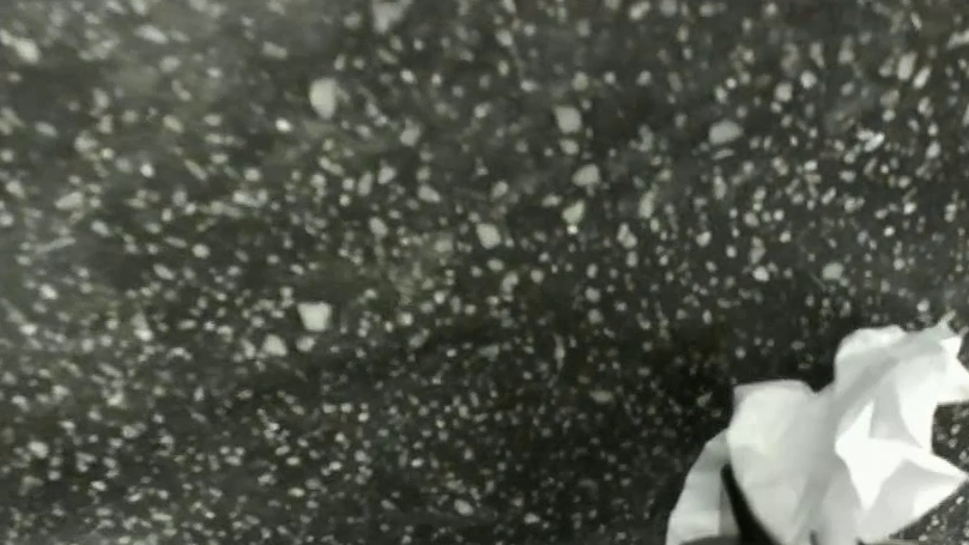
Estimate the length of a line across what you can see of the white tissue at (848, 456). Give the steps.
Actual size: about 3.9 cm
Edges: (727, 428), (961, 483)
Apparent size = sqrt((961 - 727)^2 + (483 - 428)^2) = 240 px
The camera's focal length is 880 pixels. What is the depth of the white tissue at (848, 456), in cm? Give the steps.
Depth = focal length * actual size / apparent size = 880 * 3.9 / 240 = 14.3 cm
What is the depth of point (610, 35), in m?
0.124
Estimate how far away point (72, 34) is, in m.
0.116
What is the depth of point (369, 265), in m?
0.143
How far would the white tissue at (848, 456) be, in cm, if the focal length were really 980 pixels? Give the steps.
Depth = focal length * actual size / apparent size = 980 * 3.9 / 240 = 15.9 cm
